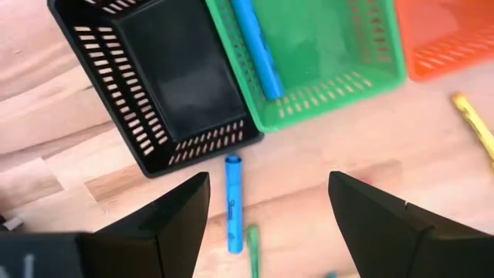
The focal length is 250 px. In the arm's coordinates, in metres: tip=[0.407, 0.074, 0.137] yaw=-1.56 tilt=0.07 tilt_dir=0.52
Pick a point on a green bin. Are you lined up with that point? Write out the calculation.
Green bin: at (370, 69)
Going straight down, the gripper lands at: (266, 133)
Error right in the image ≈ 0.087 m
Error up in the image ≈ 0.046 m
Image right, in the arm's axes = (cos(yaw), sin(yaw)) = (cos(-1.56), sin(-1.56)) = (0.011, -1.000)
Image up, in the arm's axes = (-sin(yaw), cos(yaw)) = (1.000, 0.011)
Move = error right * image right + error up * image up = 0.087 * (0.011, -1.000) + 0.046 * (1.000, 0.011) = (0.047, -0.086) m
Goal = tip + move = (0.407, 0.074) + (0.047, -0.086) = (0.454, -0.012) m
Length of the move = sqrt(0.047^2 + (-0.086)^2) = 0.098 m
Lined up (within 0.02 m)? 0.098 >= 0.02, so no
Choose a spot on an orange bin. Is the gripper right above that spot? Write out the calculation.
Orange bin: at (448, 35)
Going straight down, the gripper lands at: (266, 133)
Error right in the image ≈ 0.155 m
Error up in the image ≈ 0.074 m
Image right, in the arm's axes = (cos(yaw), sin(yaw)) = (cos(-1.56), sin(-1.56)) = (0.011, -1.000)
Image up, in the arm's axes = (-sin(yaw), cos(yaw)) = (1.000, 0.011)
Move = error right * image right + error up * image up = 0.155 * (0.011, -1.000) + 0.074 * (1.000, 0.011) = (0.076, -0.154) m
Goal = tip + move = (0.407, 0.074) + (0.076, -0.154) = (0.483, -0.080) m
Length of the move = sqrt(0.076^2 + (-0.154)^2) = 0.172 m
Lined up (within 0.02 m)? 0.172 >= 0.02, so no
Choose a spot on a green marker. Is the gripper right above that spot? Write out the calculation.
Green marker: at (252, 245)
Going straight down, the gripper lands at: (266, 133)
Error right in the image ≈ -0.014 m
Error up in the image ≈ -0.159 m
Image right, in the arm's axes = (cos(yaw), sin(yaw)) = (cos(-1.56), sin(-1.56)) = (0.011, -1.000)
Image up, in the arm's axes = (-sin(yaw), cos(yaw)) = (1.000, 0.011)
Move = error right * image right + error up * image up = -0.014 * (0.011, -1.000) + (-0.159) * (1.000, 0.011) = (-0.159, 0.012) m
Goal = tip + move = (0.407, 0.074) + (-0.159, 0.012) = (0.248, 0.086) m
Length of the move = sqrt((-0.159)^2 + 0.012^2) = 0.159 m
Lined up (within 0.02 m)? 0.159 >= 0.02, so no
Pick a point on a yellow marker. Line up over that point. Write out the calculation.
Yellow marker: at (472, 121)
Going straight down, the gripper lands at: (266, 133)
Error right in the image ≈ 0.194 m
Error up in the image ≈ -0.001 m
Image right, in the arm's axes = (cos(yaw), sin(yaw)) = (cos(-1.56), sin(-1.56)) = (0.011, -1.000)
Image up, in the arm's axes = (-sin(yaw), cos(yaw)) = (1.000, 0.011)
Move = error right * image right + error up * image up = 0.194 * (0.011, -1.000) + (-0.001) * (1.000, 0.011) = (0.001, -0.194) m
Goal = tip + move = (0.407, 0.074) + (0.001, -0.194) = (0.408, -0.120) m
Length of the move = sqrt(0.001^2 + (-0.194)^2) = 0.194 m
Lined up before the move (within 0.02 m)? 0.194 >= 0.02, so no
